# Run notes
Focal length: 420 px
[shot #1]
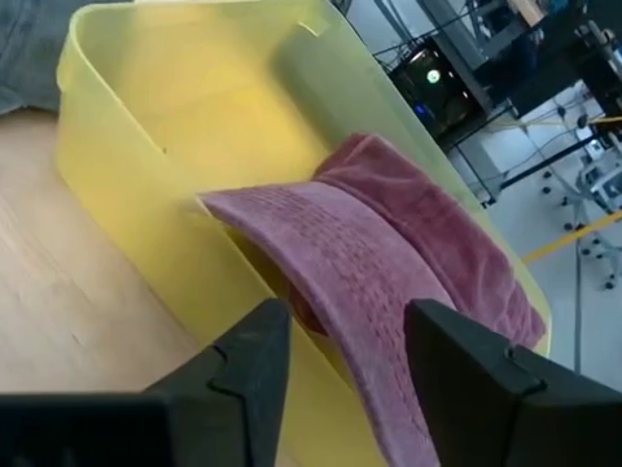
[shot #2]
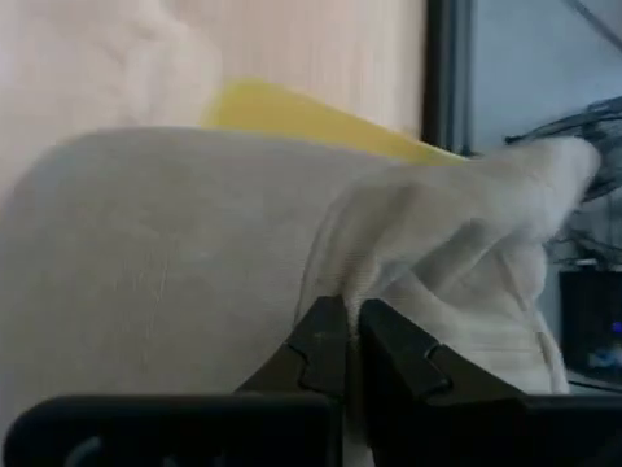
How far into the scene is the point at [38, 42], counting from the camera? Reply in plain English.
190 mm from the camera.
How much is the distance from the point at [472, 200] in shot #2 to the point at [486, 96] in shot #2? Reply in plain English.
Best guess: 1784 mm.
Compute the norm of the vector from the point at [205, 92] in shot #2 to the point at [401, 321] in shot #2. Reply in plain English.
Just about 190 mm.
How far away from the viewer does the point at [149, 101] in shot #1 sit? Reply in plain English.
It's about 209 mm away.
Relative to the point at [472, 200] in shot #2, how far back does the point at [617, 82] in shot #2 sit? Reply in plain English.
Roughly 2228 mm farther from the camera.
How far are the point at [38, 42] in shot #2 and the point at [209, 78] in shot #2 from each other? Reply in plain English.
They're about 81 mm apart.
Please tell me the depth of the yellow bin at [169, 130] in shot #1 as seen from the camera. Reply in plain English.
220 mm or so.
